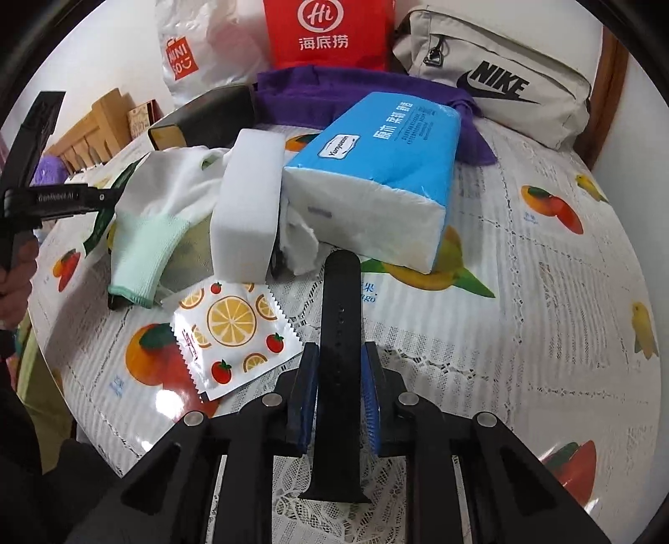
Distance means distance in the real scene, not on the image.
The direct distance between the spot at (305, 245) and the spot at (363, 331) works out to 53 mm.
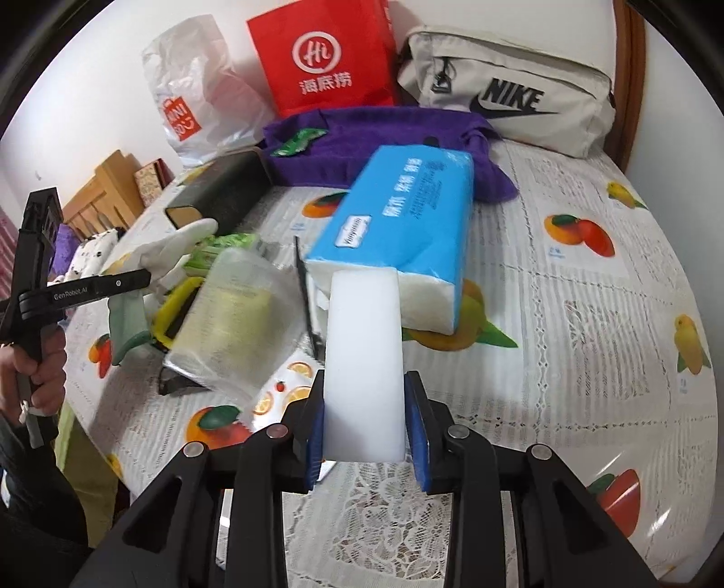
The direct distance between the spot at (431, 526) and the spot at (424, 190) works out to 204 mm.
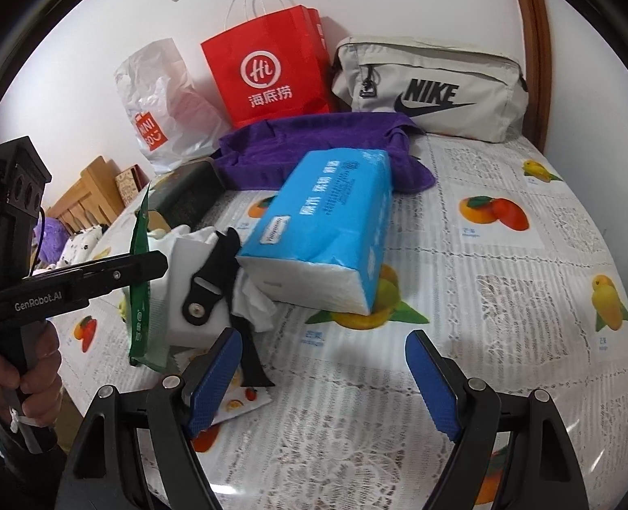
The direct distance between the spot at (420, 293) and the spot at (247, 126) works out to 496 mm.
